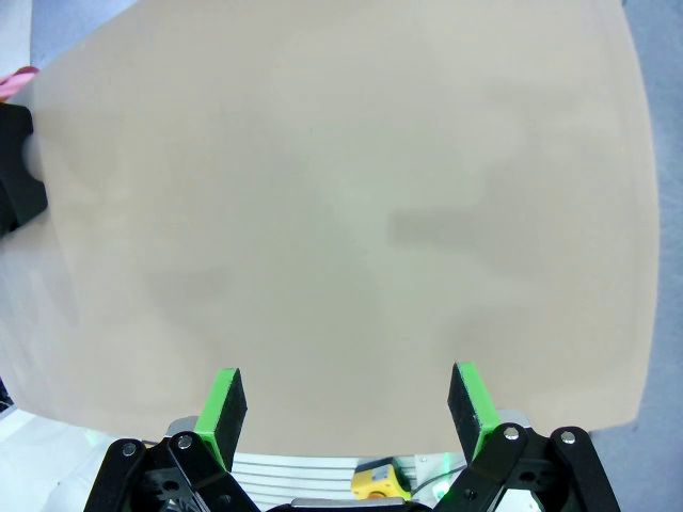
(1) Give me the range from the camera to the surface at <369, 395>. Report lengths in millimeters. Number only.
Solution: 408
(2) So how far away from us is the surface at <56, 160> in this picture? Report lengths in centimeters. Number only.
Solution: 42.3
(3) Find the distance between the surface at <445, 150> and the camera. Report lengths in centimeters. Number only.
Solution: 32.5
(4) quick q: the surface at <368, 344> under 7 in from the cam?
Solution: no
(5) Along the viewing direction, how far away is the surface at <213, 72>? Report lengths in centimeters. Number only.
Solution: 34.8
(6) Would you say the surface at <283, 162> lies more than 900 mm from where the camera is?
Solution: no
